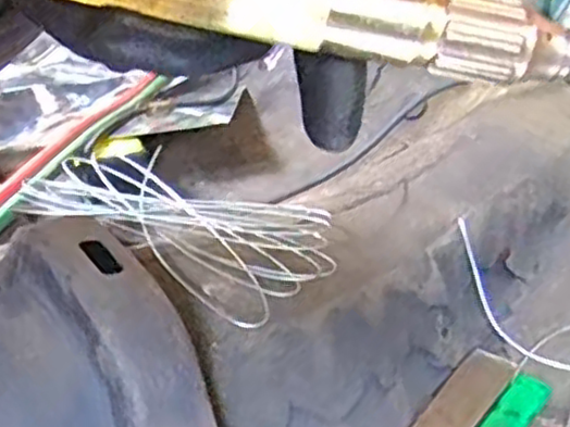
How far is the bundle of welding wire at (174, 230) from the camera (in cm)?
52.3
